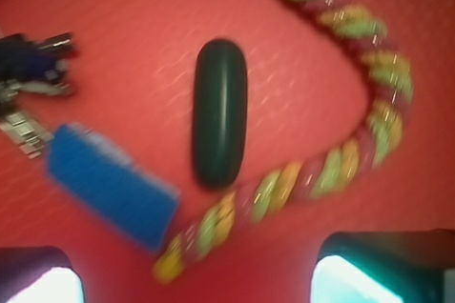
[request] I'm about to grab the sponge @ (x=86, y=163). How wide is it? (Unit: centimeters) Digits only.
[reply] 3.3
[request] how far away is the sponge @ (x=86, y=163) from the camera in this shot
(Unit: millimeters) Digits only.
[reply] 163
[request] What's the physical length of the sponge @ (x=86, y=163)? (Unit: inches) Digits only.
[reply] 3.0
